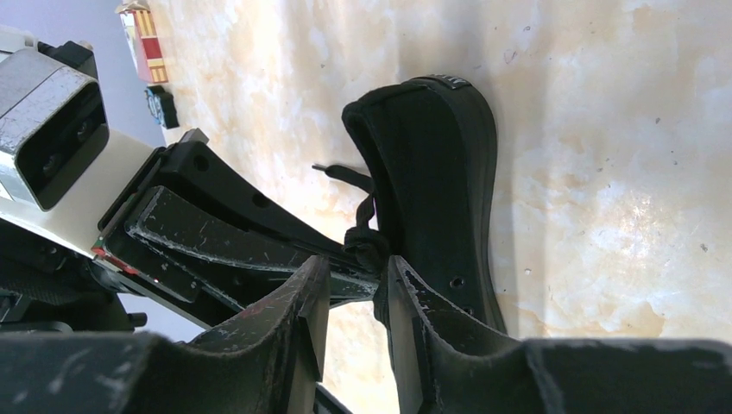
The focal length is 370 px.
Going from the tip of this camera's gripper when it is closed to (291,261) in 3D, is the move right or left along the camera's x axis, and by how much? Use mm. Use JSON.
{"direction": "left", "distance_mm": 31}

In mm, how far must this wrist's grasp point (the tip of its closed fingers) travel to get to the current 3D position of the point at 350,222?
173

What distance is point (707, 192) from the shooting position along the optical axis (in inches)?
5.58

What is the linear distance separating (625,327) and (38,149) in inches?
10.06

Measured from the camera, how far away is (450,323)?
0.082 m

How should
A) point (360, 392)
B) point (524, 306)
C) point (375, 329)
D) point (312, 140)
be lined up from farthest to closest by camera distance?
point (360, 392)
point (375, 329)
point (312, 140)
point (524, 306)

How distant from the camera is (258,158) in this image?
1.323 feet

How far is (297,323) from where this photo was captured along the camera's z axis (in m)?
0.085

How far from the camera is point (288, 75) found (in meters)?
0.311

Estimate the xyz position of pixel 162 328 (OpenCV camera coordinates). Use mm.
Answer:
(-419, 244, 762)

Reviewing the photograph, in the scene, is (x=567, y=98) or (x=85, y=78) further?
(x=567, y=98)

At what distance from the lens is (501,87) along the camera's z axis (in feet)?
0.608

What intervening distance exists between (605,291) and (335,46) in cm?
22.2

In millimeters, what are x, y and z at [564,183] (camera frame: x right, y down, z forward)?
(96, -13, 179)

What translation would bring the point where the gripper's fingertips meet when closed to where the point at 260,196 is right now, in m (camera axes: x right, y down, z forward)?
(-0.049, -0.027, 0.039)

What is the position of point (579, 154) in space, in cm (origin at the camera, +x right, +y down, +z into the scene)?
(9.8, -2.5, 17.0)

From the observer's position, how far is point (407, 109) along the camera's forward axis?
16.9cm

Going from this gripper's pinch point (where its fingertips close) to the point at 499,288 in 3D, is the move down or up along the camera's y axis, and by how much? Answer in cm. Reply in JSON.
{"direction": "down", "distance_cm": 2.8}

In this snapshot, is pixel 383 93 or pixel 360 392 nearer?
pixel 383 93

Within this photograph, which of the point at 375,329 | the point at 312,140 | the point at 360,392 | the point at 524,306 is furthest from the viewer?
the point at 360,392

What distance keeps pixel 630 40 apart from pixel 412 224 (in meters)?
0.115

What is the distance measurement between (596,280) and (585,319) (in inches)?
0.99

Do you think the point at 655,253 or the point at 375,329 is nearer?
the point at 655,253

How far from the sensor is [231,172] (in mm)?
182

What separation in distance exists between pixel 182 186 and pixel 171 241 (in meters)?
0.028

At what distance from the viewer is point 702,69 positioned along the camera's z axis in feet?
0.431

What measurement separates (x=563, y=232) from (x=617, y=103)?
66 millimetres
